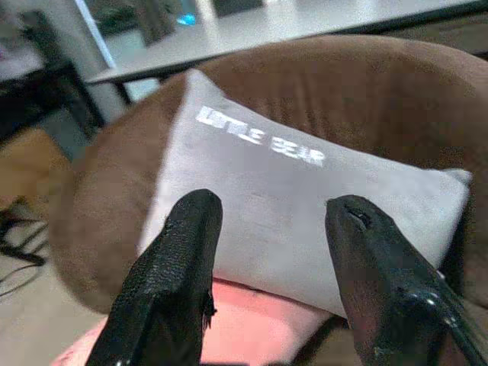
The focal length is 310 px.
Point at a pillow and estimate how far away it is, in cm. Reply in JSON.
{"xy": [273, 174], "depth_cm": 37.8}
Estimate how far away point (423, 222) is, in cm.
38.8
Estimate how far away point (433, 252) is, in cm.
39.8
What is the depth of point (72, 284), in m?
0.539
